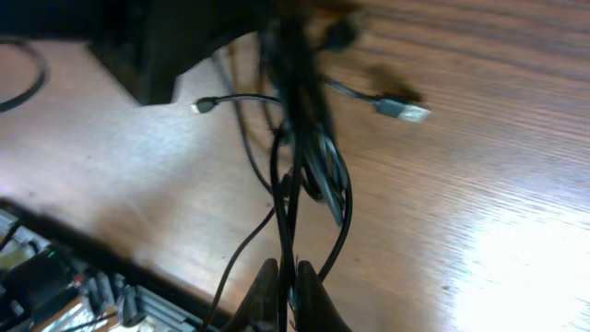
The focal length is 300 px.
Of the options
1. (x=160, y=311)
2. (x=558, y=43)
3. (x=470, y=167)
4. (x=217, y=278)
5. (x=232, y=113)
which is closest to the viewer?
(x=558, y=43)

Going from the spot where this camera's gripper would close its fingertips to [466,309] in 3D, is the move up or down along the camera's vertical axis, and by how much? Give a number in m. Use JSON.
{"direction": "down", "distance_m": 0.073}

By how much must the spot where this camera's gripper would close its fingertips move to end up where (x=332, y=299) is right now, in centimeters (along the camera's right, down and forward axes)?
(3.7, 8.9, 18.0)

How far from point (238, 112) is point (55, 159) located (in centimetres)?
30.7

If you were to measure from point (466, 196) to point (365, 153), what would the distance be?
0.226ft

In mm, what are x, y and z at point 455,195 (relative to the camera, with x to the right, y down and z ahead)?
(105, 19, 191)

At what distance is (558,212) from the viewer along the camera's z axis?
0.17 m

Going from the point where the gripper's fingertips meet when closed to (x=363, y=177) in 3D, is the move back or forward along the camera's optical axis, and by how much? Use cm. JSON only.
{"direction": "forward", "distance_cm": 11.9}

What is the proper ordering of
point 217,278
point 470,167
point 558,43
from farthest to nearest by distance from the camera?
point 217,278 → point 470,167 → point 558,43

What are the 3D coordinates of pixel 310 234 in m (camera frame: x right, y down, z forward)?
(0.015, 0.060, 0.256)

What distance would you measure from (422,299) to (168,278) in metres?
0.31

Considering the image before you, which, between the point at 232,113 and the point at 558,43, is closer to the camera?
the point at 558,43

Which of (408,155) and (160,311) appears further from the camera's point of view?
(160,311)

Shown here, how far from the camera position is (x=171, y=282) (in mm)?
388

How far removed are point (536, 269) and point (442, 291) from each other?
6.2 cm

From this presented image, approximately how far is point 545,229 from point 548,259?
0.02 meters

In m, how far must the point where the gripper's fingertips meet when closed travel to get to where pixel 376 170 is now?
0.13

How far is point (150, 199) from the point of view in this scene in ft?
1.09

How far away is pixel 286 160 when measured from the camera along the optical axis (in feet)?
0.76

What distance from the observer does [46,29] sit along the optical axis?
89 mm

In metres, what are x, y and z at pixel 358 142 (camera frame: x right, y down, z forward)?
(0.045, -0.015, 0.205)

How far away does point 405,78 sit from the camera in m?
0.18

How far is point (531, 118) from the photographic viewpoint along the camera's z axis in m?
0.16

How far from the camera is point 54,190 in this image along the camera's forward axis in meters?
0.42

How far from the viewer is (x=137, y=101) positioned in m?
0.11

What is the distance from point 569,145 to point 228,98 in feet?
0.71
